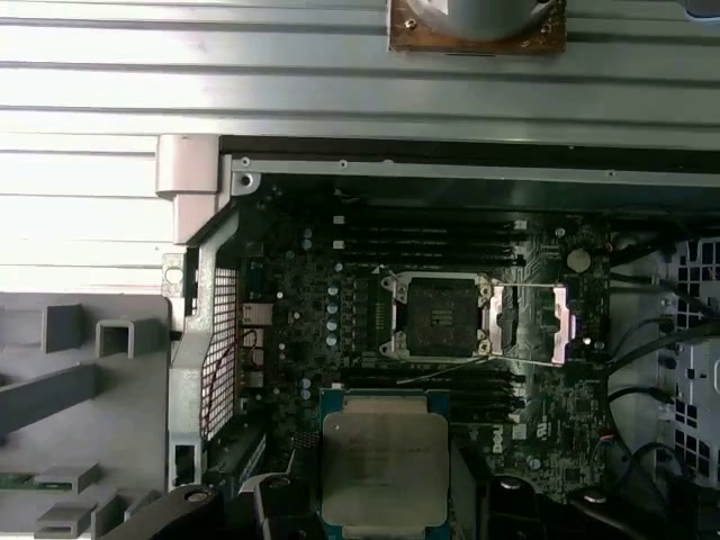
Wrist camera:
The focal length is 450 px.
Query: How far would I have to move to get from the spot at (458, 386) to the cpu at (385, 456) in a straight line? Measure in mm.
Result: approx. 237 millimeters
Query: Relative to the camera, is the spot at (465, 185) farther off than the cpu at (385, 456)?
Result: yes
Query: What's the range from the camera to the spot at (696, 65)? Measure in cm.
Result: approx. 40.3 centimeters
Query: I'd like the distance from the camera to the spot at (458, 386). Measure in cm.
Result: approx. 37.2 centimeters
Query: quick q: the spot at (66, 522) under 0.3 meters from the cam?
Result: no
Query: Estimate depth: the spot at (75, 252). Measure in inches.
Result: approx. 15.6 inches
